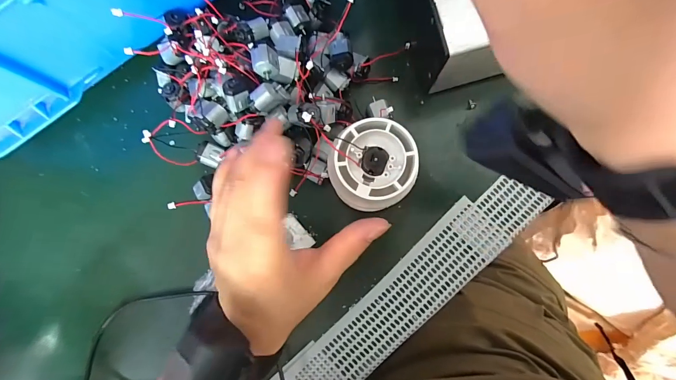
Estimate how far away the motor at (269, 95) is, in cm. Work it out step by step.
Edges: (249, 97), (290, 97)
Real size ≈ 3.2 cm
Size in pixels = 290 - 249 = 41 px
Focal length ≈ 330 px
Distance from the camera = focal length · real size / size in pixels = 330 · 3.2 / 41 = 25.8 cm
